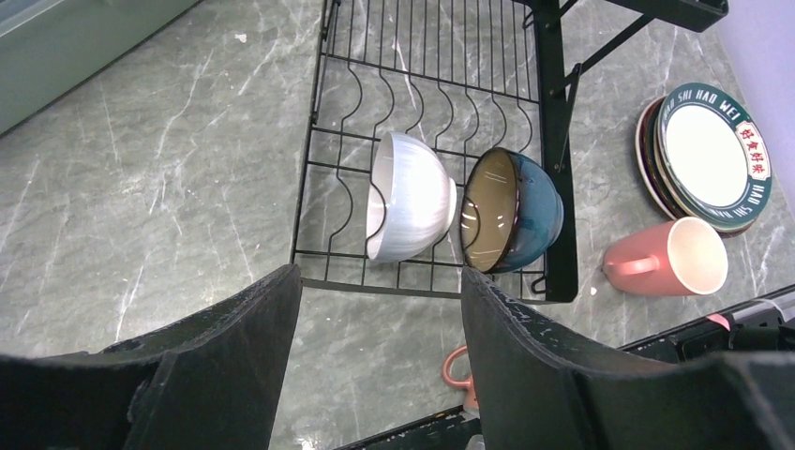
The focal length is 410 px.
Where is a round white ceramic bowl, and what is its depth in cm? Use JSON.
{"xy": [412, 182], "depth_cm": 32.0}
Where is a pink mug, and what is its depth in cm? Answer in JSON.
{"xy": [669, 260], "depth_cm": 40.9}
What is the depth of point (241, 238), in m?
0.392
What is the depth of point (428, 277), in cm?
43.8
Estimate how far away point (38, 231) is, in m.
0.345
